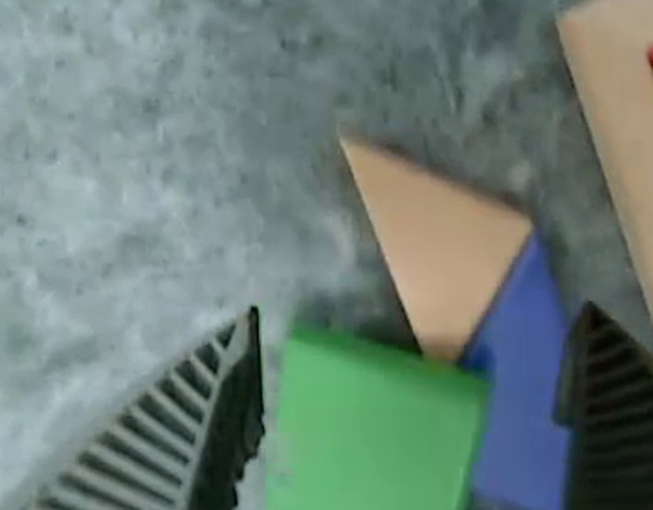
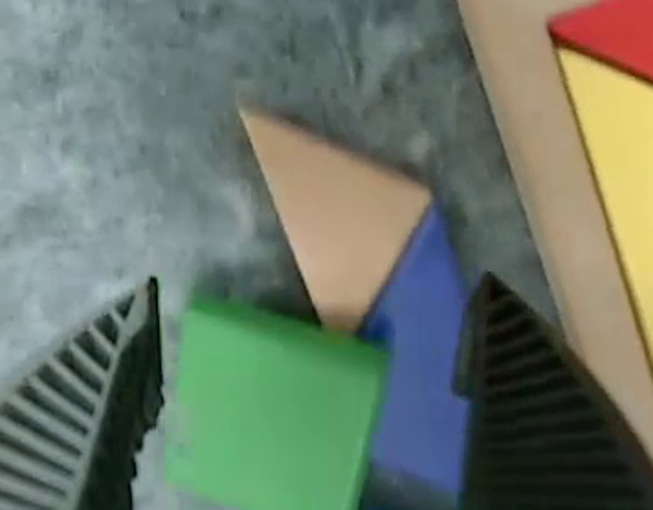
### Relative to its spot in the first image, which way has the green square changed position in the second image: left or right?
left

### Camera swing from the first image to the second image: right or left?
right

